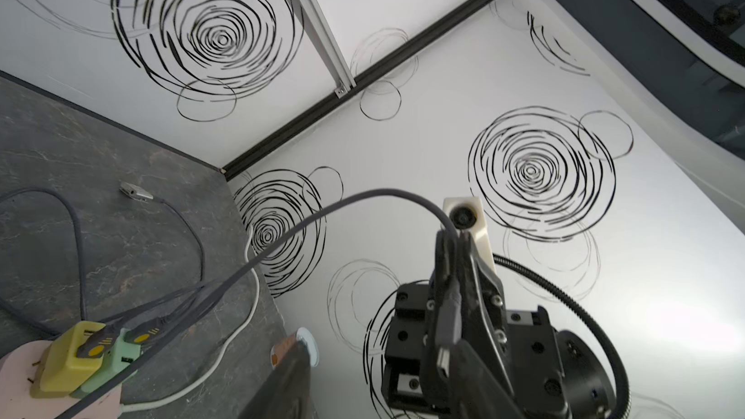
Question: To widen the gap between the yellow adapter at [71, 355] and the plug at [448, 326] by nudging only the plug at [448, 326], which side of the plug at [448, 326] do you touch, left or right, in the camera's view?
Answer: left

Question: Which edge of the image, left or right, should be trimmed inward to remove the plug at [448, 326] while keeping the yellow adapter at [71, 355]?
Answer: right

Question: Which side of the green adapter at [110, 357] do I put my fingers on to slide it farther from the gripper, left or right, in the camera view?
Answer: right

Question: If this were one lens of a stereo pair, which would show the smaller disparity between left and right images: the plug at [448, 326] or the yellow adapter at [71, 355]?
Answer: the yellow adapter

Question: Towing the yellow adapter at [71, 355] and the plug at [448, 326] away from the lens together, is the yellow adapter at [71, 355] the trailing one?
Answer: no

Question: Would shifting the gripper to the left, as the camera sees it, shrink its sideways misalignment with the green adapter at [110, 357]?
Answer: yes

